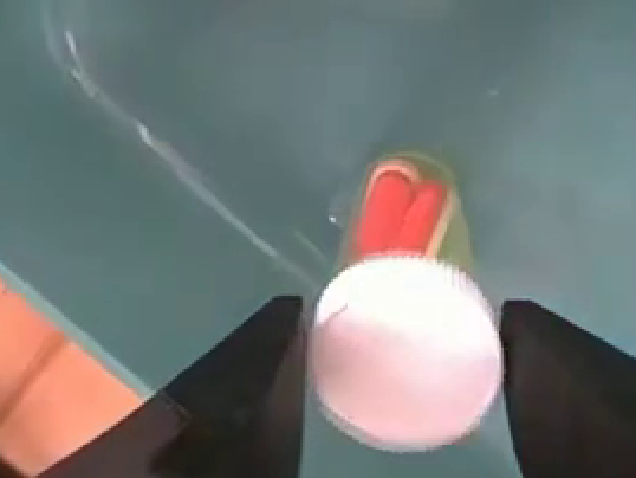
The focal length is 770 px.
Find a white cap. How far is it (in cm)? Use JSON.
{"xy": [405, 344], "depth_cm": 10.0}
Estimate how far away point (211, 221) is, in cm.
16.9
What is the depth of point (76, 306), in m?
0.13
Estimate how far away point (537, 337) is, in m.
0.09
